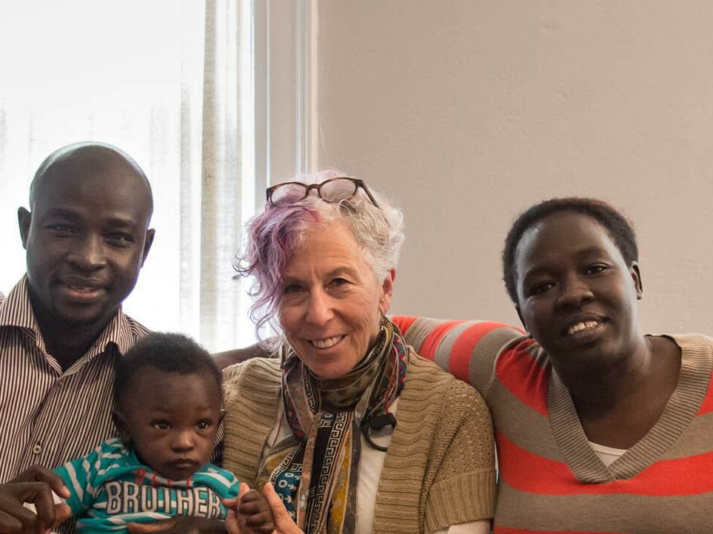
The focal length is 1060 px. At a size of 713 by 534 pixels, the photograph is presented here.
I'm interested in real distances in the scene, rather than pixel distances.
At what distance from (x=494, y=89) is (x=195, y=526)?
206 cm

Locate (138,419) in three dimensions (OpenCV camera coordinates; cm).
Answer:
(-44, 31, 215)

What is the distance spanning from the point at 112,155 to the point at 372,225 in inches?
22.7

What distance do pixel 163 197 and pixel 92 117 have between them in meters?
0.41

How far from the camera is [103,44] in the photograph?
397cm

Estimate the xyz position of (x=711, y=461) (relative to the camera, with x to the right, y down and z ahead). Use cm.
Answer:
(69, 38, 198)

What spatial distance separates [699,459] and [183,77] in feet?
8.22

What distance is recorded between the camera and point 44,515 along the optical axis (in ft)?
5.60

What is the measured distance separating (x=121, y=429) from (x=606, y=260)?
105 centimetres

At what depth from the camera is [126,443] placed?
220 centimetres

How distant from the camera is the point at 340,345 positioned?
215 cm

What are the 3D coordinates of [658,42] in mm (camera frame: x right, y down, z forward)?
(969, -712, 3423)

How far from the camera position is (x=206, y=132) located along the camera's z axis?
3814 mm

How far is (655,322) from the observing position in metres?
3.36

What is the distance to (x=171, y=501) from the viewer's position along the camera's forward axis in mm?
2111

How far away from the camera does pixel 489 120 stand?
3552 millimetres

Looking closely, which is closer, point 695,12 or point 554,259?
point 554,259

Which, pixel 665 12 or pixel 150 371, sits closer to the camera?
pixel 150 371

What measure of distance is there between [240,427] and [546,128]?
1705mm

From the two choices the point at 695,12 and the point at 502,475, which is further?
the point at 695,12

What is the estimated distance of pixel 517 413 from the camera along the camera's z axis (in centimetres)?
216
